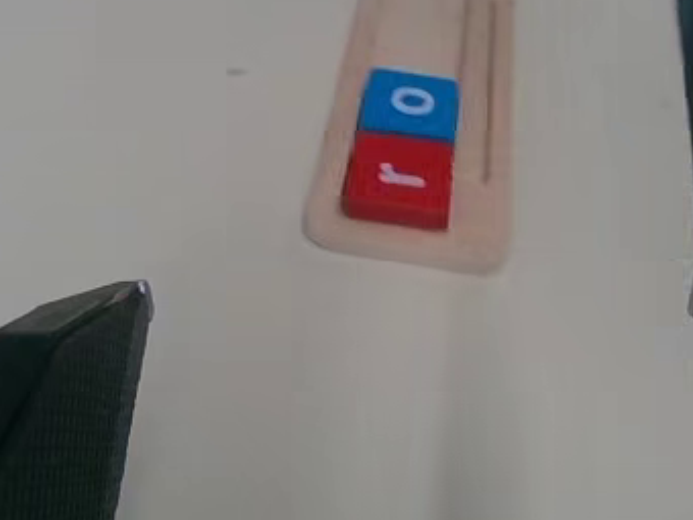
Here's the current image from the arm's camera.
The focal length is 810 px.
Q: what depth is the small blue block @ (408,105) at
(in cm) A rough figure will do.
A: 25
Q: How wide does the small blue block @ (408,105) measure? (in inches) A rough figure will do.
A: 1
